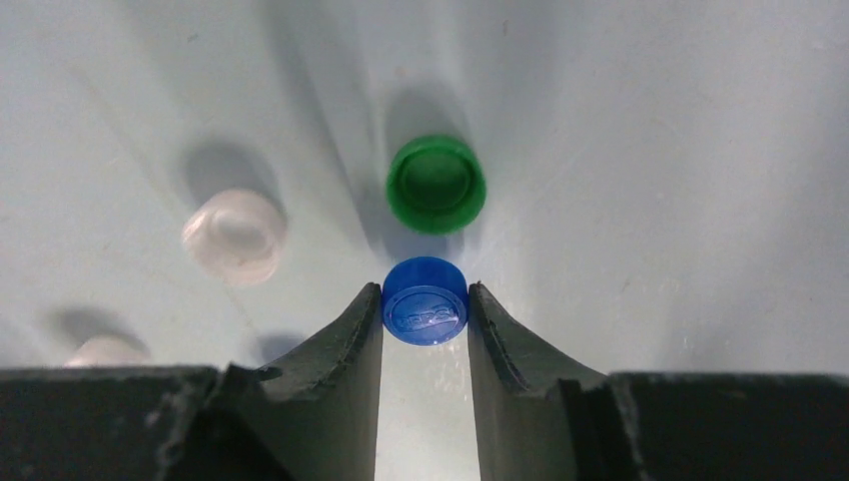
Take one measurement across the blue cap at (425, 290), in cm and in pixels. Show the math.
Physical size ~ 2.9 cm
Edge pixels: (425, 257), (425, 345)
Apparent size = 345 - 257 = 88 px
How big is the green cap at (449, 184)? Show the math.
Physical size ~ 3.0 cm
Edge pixels: (386, 184), (485, 184)
Apparent size = 485 - 386 = 99 px
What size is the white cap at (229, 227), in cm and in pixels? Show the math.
Physical size ~ 3.1 cm
Edge pixels: (205, 203), (273, 272)
Apparent size = sqrt((273 - 205)**2 + (272 - 203)**2) = 97 px
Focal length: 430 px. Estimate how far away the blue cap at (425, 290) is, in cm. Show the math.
Distance = focal length * physical size / apparent size = 430 * 2.9 / 88 = 14.2 cm
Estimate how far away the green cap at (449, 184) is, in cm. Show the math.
Distance = focal length * physical size / apparent size = 430 * 3.0 / 99 = 13.0 cm
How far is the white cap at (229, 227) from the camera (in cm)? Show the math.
Distance = focal length * physical size / apparent size = 430 * 3.1 / 97 = 13.7 cm
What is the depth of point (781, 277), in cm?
16.0
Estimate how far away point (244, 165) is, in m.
0.139
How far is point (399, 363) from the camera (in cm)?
19.2
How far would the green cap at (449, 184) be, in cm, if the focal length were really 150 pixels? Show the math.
Distance = focal length * physical size / apparent size = 150 * 3.0 / 99 = 4.5 cm
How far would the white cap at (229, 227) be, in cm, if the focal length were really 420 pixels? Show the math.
Distance = focal length * physical size / apparent size = 420 * 3.1 / 97 = 13.4 cm
